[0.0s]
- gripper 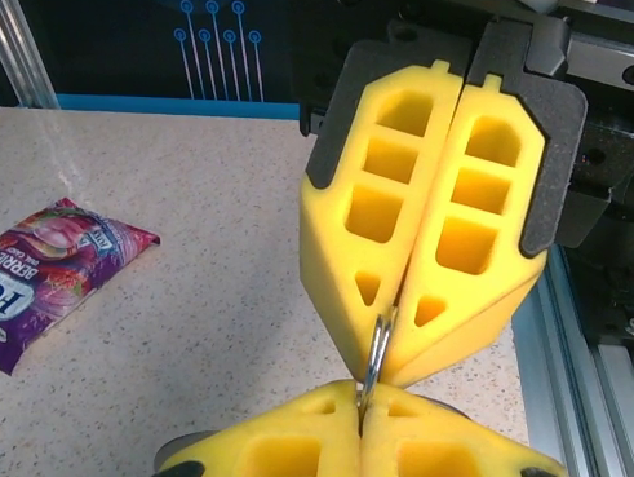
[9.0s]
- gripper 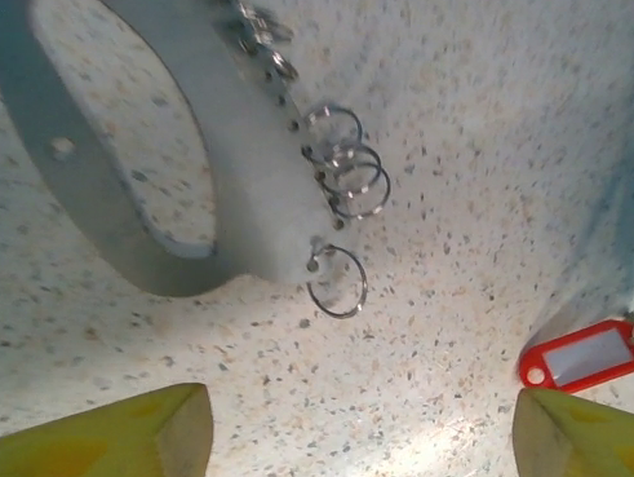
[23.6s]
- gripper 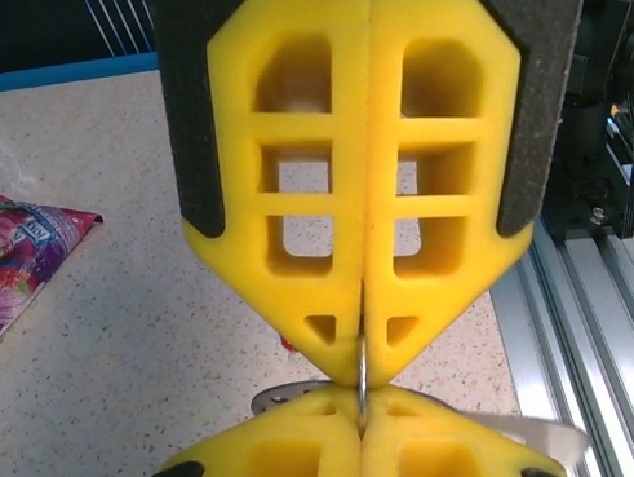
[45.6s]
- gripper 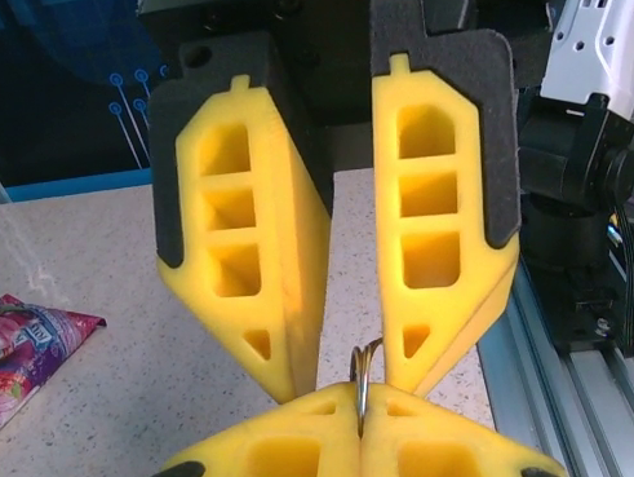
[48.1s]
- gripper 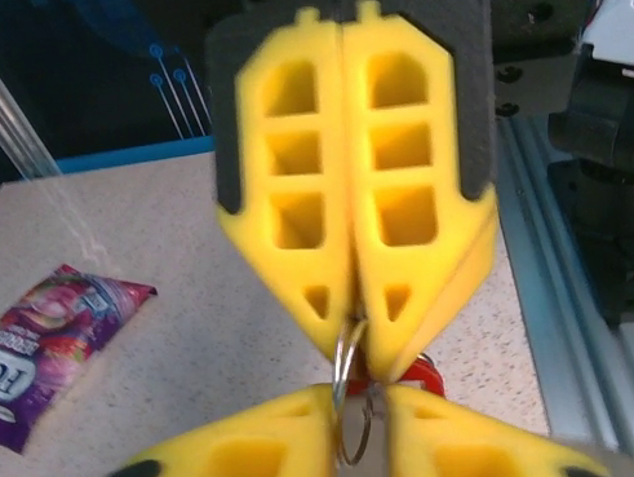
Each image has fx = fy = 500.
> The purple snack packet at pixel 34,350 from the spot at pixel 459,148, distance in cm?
45.1
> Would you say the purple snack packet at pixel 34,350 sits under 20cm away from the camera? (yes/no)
no
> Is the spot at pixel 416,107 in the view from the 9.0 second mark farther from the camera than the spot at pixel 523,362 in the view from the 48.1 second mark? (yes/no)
no
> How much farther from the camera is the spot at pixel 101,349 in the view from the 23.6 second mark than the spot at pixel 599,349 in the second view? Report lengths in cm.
18.8
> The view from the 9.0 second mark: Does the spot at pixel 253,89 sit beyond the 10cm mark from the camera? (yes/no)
yes
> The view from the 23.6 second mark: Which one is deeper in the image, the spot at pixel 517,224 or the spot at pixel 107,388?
spot at pixel 107,388
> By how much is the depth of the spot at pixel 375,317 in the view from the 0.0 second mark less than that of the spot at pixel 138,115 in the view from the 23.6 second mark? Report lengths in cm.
49.8
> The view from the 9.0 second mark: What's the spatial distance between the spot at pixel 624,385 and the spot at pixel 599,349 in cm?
3.4
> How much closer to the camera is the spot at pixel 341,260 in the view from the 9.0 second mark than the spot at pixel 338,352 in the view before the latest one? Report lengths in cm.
21.4
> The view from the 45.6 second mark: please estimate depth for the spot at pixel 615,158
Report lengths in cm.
32.1
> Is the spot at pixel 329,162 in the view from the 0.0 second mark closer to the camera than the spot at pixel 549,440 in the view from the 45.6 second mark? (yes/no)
yes
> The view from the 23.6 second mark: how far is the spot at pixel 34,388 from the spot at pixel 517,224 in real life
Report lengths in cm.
39.3
